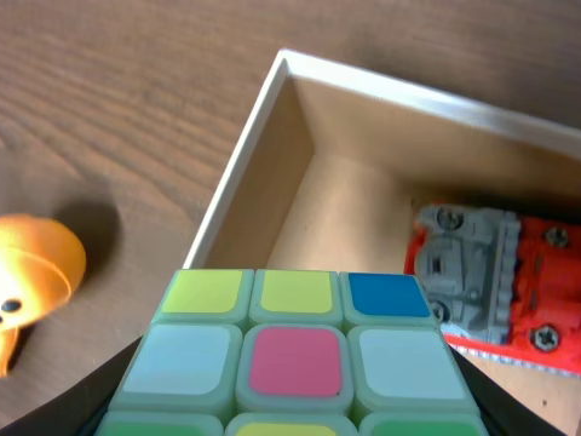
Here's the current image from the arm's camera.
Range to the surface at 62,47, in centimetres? 29.9 centimetres.
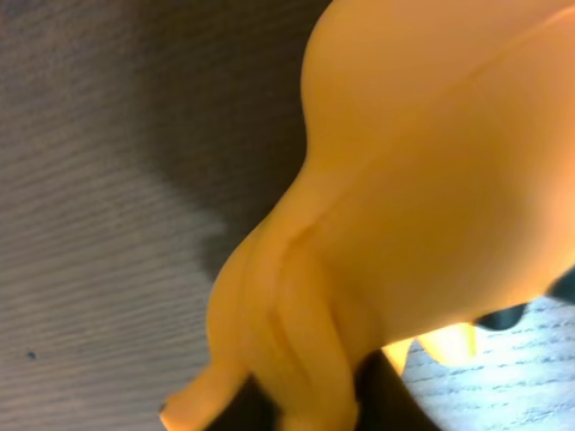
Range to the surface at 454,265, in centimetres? 7.9 centimetres.
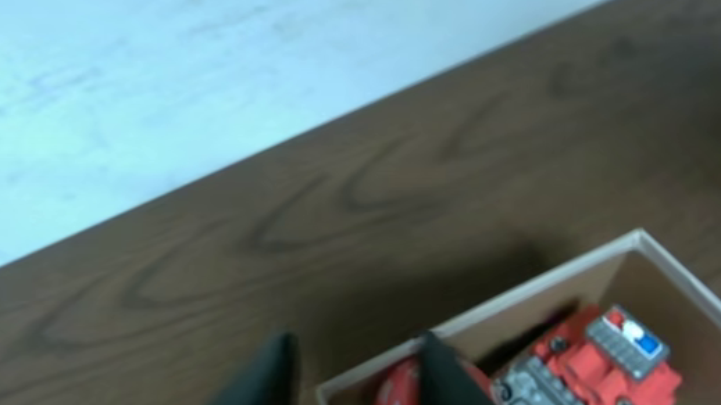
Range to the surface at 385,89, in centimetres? 46.9 centimetres.
